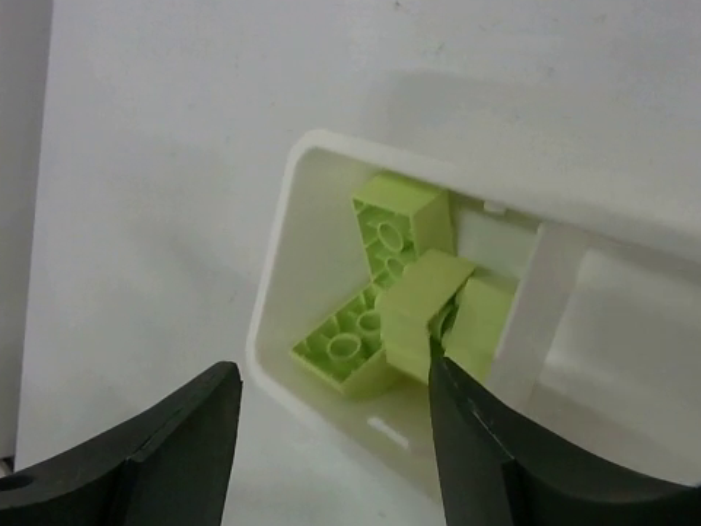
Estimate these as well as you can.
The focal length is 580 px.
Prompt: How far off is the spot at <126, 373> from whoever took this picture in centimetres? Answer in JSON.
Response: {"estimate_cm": 43}

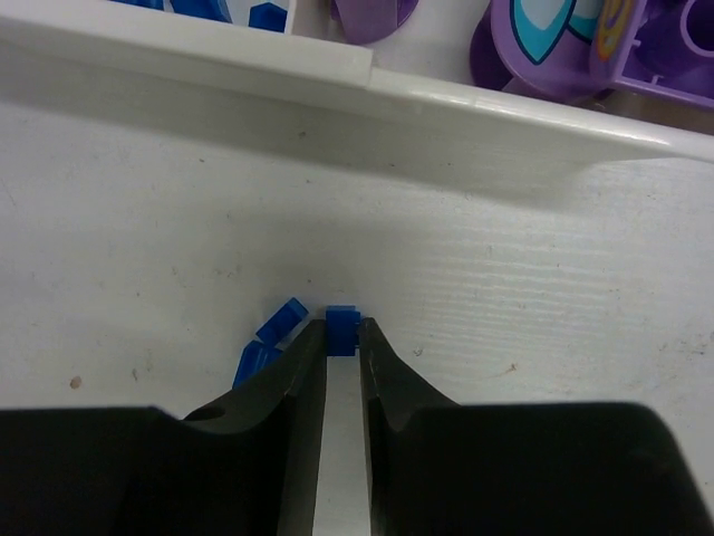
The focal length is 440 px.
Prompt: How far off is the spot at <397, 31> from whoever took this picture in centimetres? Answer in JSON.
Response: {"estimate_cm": 14}

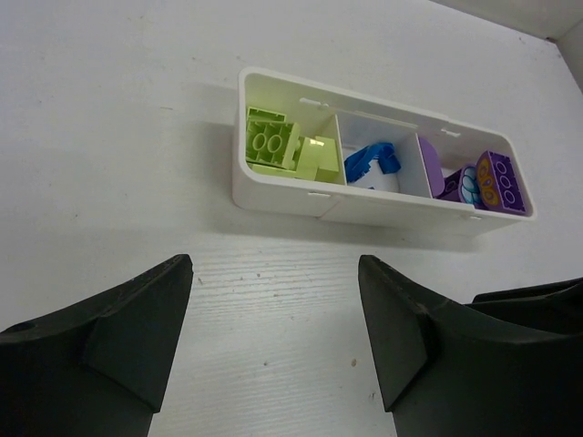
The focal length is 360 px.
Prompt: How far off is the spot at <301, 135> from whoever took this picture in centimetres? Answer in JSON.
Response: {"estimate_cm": 32}

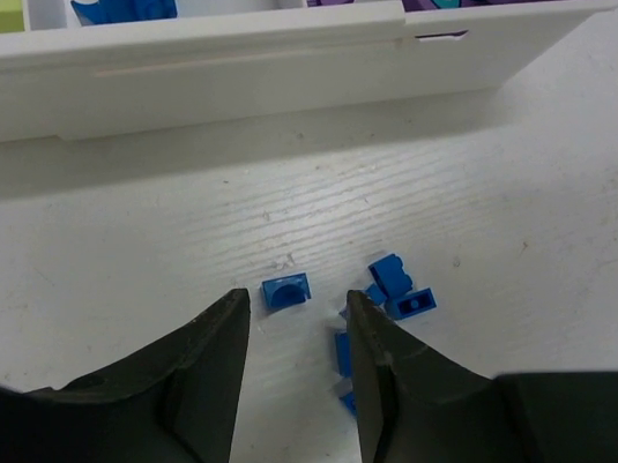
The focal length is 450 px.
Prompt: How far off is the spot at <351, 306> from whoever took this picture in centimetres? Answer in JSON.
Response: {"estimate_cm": 13}

